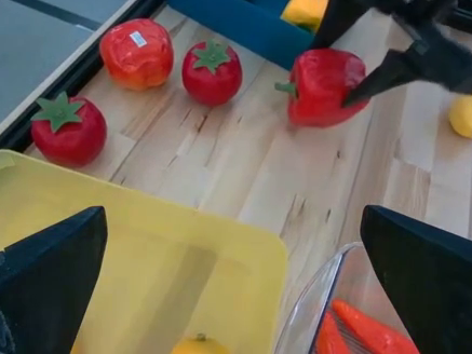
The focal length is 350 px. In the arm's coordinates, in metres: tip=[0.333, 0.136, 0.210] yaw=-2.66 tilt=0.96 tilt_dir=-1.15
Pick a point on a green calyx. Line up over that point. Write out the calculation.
Green calyx: at (58, 110)
Going straight down, the gripper lands at: (192, 335)
Offset right in the picture ≈ -0.128 m
Offset up in the picture ≈ 0.170 m
Picture right, in the arm's axes = (cos(yaw), sin(yaw)) = (cos(-2.66), sin(-2.66)) = (-0.886, -0.463)
Picture up, in the arm's axes = (-sin(yaw), cos(yaw)) = (0.463, -0.886)
Move = offset right · picture right + offset up · picture up = -0.128 · (-0.886, -0.463) + 0.170 · (0.463, -0.886) = (0.192, -0.091) m
Target = tip + move = (0.333, 0.136) + (0.192, -0.091) = (0.525, 0.045) m
Length of the move = √(0.192² + (-0.091)²) = 0.212 m
Lined up to begin with (within 0.02 m)? 0.212 ≥ 0.02, so no
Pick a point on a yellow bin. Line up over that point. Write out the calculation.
Yellow bin: at (192, 278)
Going straight down, the gripper lands at: (192, 335)
Offset right in the picture ≈ 0.000 m
Offset up in the picture ≈ 0.045 m
Picture right, in the arm's axes = (cos(yaw), sin(yaw)) = (cos(-2.66), sin(-2.66)) = (-0.886, -0.463)
Picture up, in the arm's axes = (-sin(yaw), cos(yaw)) = (0.463, -0.886)
Move = offset right · picture right + offset up · picture up = 0.000 · (-0.886, -0.463) + 0.045 · (0.463, -0.886) = (0.021, -0.040) m
Target = tip + move = (0.333, 0.136) + (0.021, -0.040) = (0.354, 0.096) m
Length of the move = √(0.021² + (-0.040)²) = 0.045 m
Lined up to begin with (within 0.02 m)? 0.045 ≥ 0.02, so no
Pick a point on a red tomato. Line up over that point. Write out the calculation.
Red tomato: at (212, 67)
Going straight down, the gripper lands at: (192, 335)
Offset right in the picture ≈ 0.011 m
Offset up in the picture ≈ 0.240 m
Picture right, in the arm's axes = (cos(yaw), sin(yaw)) = (cos(-2.66), sin(-2.66)) = (-0.886, -0.463)
Picture up, in the arm's axes = (-sin(yaw), cos(yaw)) = (0.463, -0.886)
Move = offset right · picture right + offset up · picture up = 0.011 · (-0.886, -0.463) + 0.240 · (0.463, -0.886) = (0.101, -0.218) m
Target = tip + move = (0.333, 0.136) + (0.101, -0.218) = (0.434, -0.082) m
Length of the move = √(0.101² + (-0.218)²) = 0.240 m
Lined up to begin with (within 0.02 m)? 0.240 ≥ 0.02, so no
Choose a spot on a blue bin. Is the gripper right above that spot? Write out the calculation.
Blue bin: at (245, 19)
Going straight down, the gripper lands at: (192, 335)
Offset right in the picture ≈ 0.054 m
Offset up in the picture ≈ 0.342 m
Picture right, in the arm's axes = (cos(yaw), sin(yaw)) = (cos(-2.66), sin(-2.66)) = (-0.886, -0.463)
Picture up, in the arm's axes = (-sin(yaw), cos(yaw)) = (0.463, -0.886)
Move = offset right · picture right + offset up · picture up = 0.054 · (-0.886, -0.463) + 0.342 · (0.463, -0.886) = (0.111, -0.328) m
Target = tip + move = (0.333, 0.136) + (0.111, -0.328) = (0.444, -0.192) m
Length of the move = √(0.111² + (-0.328)²) = 0.346 m
Lined up (within 0.02 m)? 0.346 ≥ 0.02, so no
